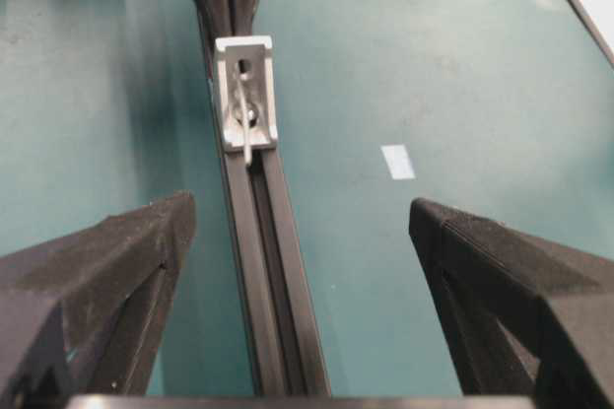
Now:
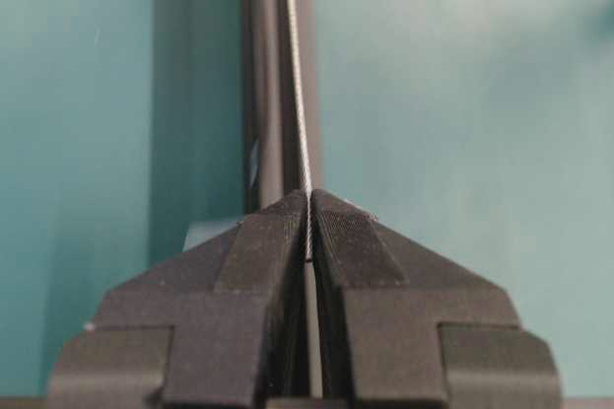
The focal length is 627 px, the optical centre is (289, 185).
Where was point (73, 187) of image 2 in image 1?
out of view
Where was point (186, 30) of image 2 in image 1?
[185, 296]
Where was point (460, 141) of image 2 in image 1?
hidden
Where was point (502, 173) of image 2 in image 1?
hidden
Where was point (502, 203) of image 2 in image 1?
hidden
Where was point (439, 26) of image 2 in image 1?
hidden
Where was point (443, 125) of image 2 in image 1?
hidden
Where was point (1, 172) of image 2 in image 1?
out of view
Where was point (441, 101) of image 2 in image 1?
hidden
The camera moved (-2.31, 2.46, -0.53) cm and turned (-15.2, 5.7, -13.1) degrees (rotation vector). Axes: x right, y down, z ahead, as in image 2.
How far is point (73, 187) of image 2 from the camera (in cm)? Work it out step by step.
Same point in image 1: out of view, so can't triangulate
Depth by eye ≈ 19.5 cm
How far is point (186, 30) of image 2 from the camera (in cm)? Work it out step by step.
Same point in image 1: (185, 296)
Lens distortion: small
With the camera's turn undone = (185, 296) rotated by (15.2, -5.7, 13.1) degrees = (117, 96)
Disparity in x = 117 - 186 = -69 px
Pixels from centre = 117 - 289 = -172 px
Depth = (focal length × move right - pixels from centre × move ahead) / disparity = (627 × (-2.31) - (-172) × (-0.53)) / (-69) = (-1448.37 - 91.16) / (-69) = -1539.53 / (-69) = 22.3 cm
